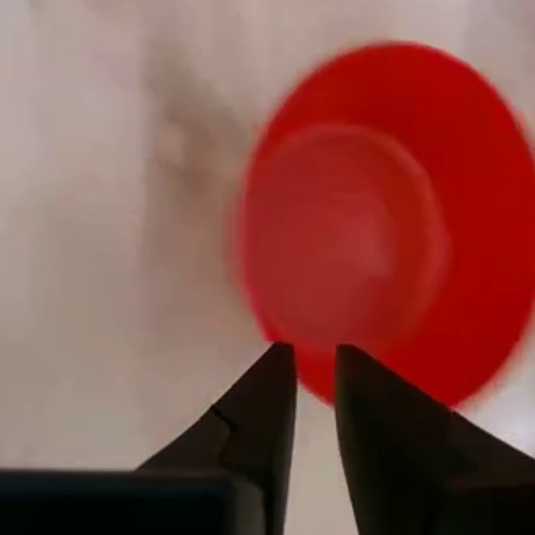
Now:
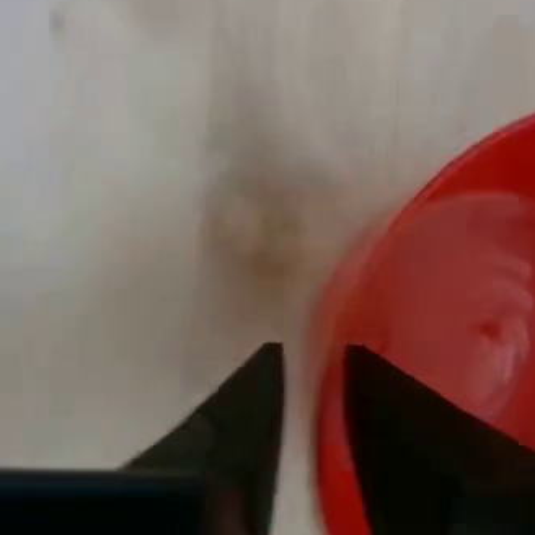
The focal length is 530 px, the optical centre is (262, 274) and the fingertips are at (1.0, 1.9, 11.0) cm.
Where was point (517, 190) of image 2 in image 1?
[342, 118]
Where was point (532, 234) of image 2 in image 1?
[363, 149]
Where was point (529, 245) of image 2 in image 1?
[362, 157]
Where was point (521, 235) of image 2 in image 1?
[356, 151]
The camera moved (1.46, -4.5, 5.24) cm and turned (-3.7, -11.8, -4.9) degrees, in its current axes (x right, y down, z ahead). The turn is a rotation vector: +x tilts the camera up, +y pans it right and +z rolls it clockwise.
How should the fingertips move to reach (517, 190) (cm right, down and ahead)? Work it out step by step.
Same point in image 1: (342, 118)
Lens distortion: small
Corrected for the turn = (342, 118) rotated by (3.7, 11.8, 4.9) degrees = (478, 83)
Parallax in y = 83 − 190 = -107 px
Pixels from centre = 83 − 274 = -191 px
Depth = (focal length × move down − pixels from centre × move ahead) / parallax = (530 × (-4.5) − (-191) × 5.24) / (-107) = (-2385 − (-1000.84)) / (-107) = -1384.16 / (-107) = 12.9 cm
Right of the camera = (x − centre x) × depth / focal length = (517 − 262) × 12.9 / 530 = 6.2 cm
Down from the camera = (y − centre y) × depth / focal length = (190 − 274) × 12.9 / 530 = -2.0 cm
Offset = (right, down, depth) − fingertips = (6.2, -2.0, 12.9) − (1.0, 1.9, 11.0) = (5.2, -3.9, 1.9) cm
Between the fingers? no
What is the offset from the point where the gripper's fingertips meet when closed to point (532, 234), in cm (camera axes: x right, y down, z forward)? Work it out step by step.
Same point in image 1: (363, 149)
Lens distortion: small
Corrected for the turn = (363, 149) rotated by (3.7, 11.8, 4.9) degrees = (499, 117)
Parallax in y = 117 − 234 = -117 px
Pixels from centre = 117 − 274 = -157 px
Depth = (focal length × move down − pixels from centre × move ahead) / parallax = (530 × (-4.5) − (-157) × 5.24) / (-117) = (-2385 − (-822.68)) / (-117) = -1562.32 / (-117) = 13.4 cm
Right of the camera = (x − centre x) × depth / focal length = (532 − 262) × 13.4 / 530 = 6.8 cm
Down from the camera = (y − centre y) × depth / focal length = (234 − 274) × 13.4 / 530 = -1.0 cm
Offset = (right, down, depth) − fingertips = (6.8, -1.0, 13.4) − (1.0, 1.9, 11.0) = (5.8, -2.9, 2.4) cm
Between the fingers? no
